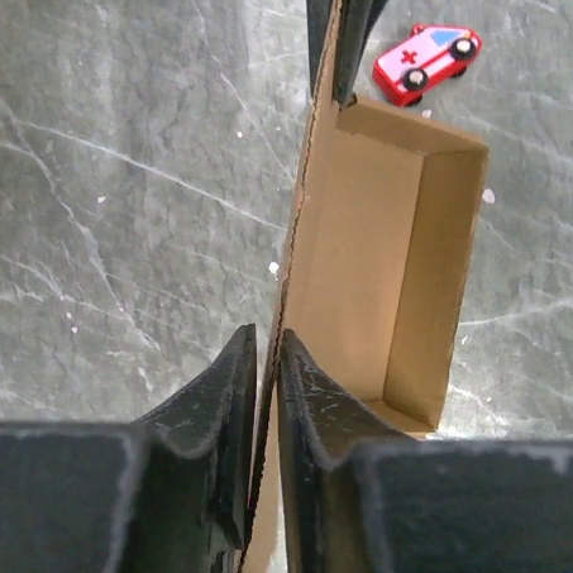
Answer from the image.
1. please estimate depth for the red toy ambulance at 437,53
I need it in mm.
335 millimeters
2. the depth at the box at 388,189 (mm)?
317 millimeters
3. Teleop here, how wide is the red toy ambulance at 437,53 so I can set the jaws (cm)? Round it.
4 centimeters
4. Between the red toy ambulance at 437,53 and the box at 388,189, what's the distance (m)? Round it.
0.10 meters
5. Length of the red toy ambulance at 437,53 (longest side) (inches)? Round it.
3 inches
